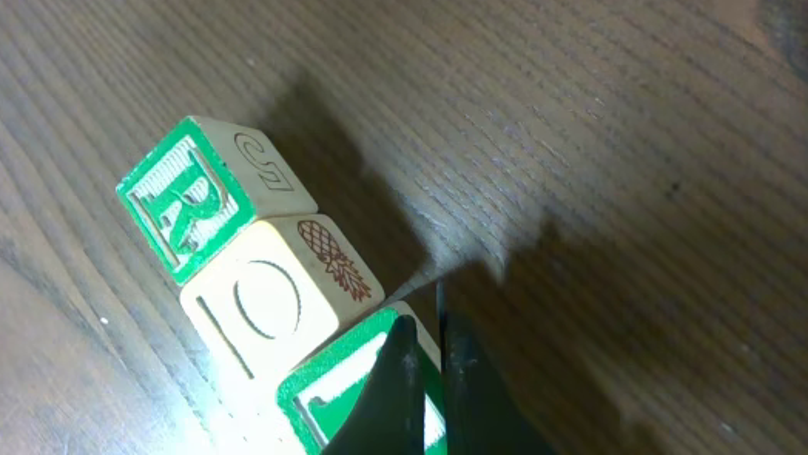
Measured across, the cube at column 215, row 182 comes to 0.04 m.
